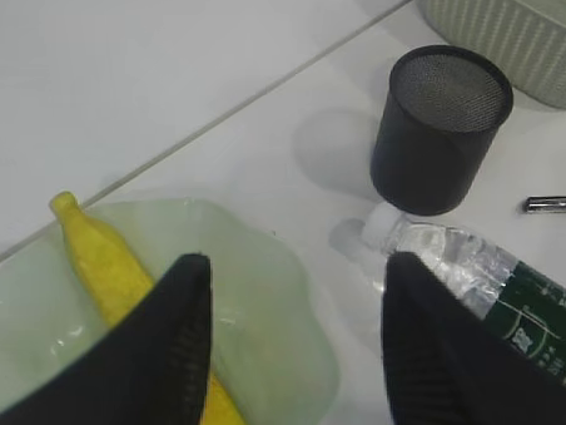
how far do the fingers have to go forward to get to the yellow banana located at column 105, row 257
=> 8.9 in
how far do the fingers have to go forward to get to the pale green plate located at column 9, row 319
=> 8.1 in
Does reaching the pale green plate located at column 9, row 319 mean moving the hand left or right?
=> Left
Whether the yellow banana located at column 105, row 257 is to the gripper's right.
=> No
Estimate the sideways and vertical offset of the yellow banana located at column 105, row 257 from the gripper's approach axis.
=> Left by 4.5 in, down by 5.3 in
